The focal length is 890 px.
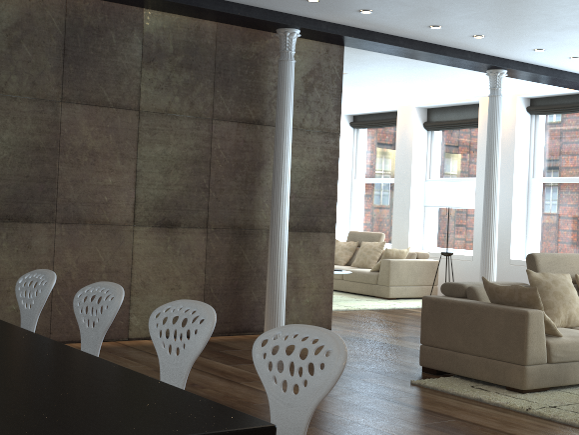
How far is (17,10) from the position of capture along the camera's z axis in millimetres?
6990

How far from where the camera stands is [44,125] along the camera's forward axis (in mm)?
7159

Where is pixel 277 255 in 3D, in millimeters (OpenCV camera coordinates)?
(-119, 353, 8258)

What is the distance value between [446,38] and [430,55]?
1.38 feet

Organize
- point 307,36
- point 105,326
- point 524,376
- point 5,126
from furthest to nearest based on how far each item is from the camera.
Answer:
point 307,36
point 5,126
point 524,376
point 105,326

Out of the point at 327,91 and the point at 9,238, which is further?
the point at 327,91

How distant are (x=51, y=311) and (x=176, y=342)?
4399 mm

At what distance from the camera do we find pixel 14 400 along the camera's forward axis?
1922mm

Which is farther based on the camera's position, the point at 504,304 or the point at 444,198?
the point at 444,198

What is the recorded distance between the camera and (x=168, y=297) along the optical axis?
311 inches

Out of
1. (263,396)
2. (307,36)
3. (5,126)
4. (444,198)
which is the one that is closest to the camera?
(263,396)

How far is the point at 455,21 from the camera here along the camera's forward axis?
8.14 meters

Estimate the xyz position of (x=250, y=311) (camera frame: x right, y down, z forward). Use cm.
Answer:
(-38, 89, 844)

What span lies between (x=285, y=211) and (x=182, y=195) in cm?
99

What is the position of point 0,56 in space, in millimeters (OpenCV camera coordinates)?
(-2296, -1276, 6920)

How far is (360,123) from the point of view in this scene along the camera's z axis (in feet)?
51.7

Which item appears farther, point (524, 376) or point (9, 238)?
point (9, 238)

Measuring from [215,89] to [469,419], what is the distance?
4.07 meters

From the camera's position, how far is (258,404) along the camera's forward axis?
542 centimetres

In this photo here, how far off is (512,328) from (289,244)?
299 cm

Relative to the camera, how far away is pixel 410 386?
20.6 feet

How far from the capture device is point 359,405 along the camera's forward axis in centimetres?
555

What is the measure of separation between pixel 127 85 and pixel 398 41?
2.89m
